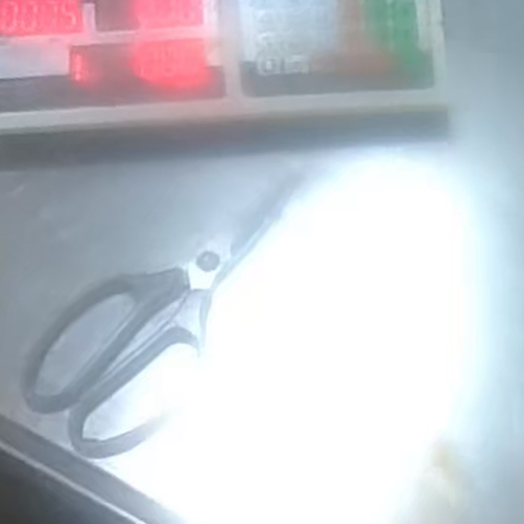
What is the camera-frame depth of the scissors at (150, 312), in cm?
53.6
